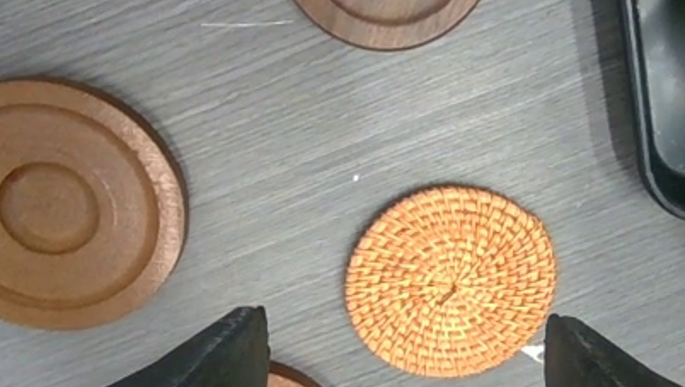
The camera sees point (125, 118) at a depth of 0.305 m.
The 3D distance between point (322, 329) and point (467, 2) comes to 0.163 m.
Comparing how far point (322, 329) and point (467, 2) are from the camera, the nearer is point (467, 2).
